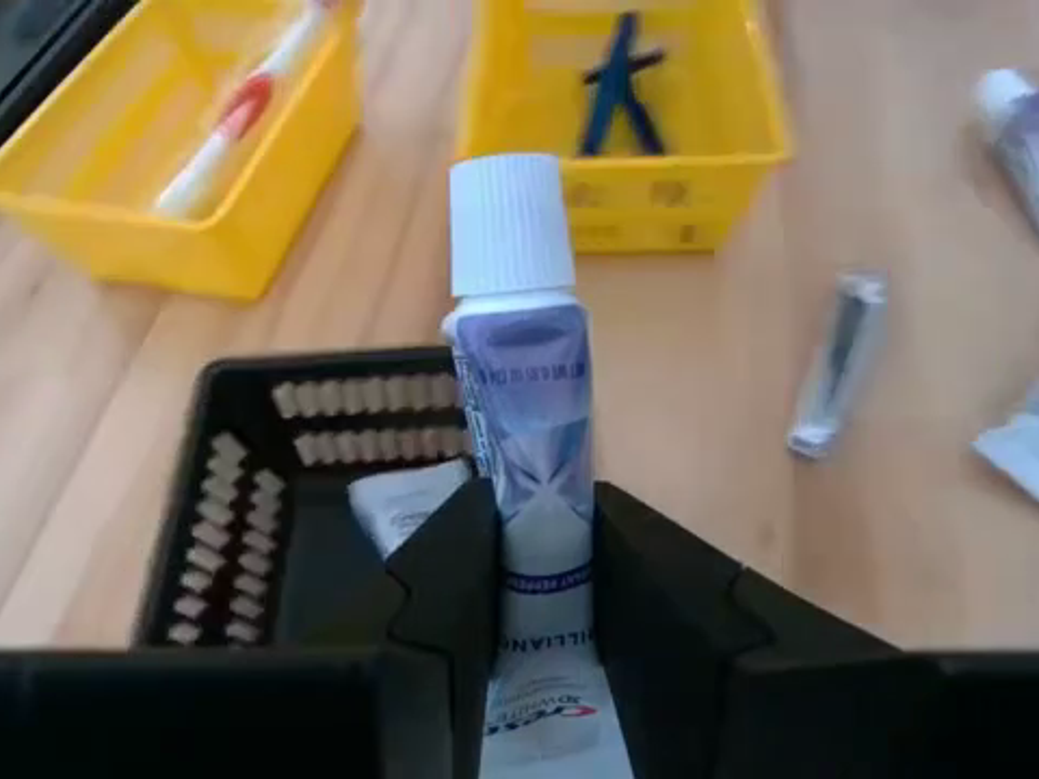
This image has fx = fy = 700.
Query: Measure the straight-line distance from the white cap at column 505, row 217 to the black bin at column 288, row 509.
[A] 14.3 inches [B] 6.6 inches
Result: [B]
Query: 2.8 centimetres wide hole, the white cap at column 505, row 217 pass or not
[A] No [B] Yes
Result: [B]
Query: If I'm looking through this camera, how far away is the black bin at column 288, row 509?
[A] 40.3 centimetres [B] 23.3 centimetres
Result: [B]
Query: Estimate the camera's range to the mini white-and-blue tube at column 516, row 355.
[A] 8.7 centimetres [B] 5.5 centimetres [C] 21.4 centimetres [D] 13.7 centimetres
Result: [A]
